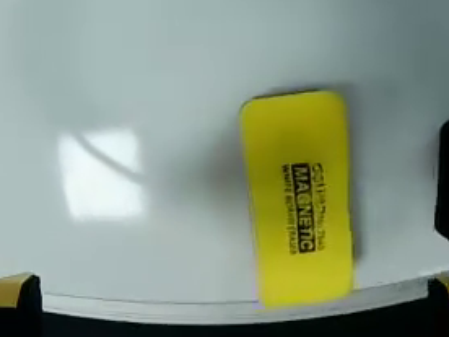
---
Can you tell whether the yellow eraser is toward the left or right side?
Right.

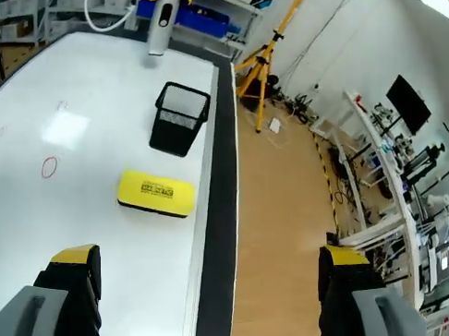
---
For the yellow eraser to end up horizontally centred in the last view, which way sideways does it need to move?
Right.

